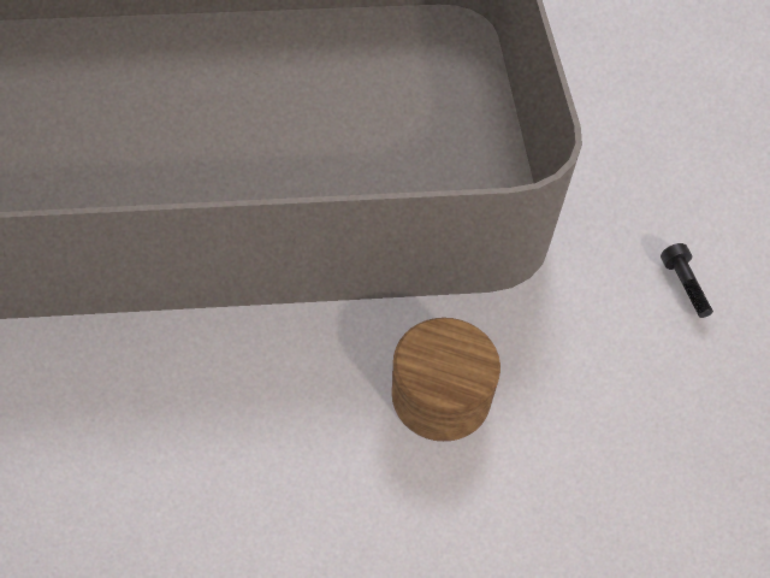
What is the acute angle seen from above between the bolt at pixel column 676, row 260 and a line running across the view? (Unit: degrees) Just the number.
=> 79
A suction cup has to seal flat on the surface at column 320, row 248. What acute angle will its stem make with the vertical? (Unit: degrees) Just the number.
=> 90
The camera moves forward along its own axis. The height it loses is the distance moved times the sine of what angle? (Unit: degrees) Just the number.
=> 56
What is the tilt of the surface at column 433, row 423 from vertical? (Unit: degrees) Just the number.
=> 0
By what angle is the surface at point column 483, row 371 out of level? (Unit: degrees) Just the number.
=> 0
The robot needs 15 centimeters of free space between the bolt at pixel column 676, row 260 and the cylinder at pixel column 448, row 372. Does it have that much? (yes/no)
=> no
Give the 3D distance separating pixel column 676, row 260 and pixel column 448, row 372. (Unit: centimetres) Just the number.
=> 12
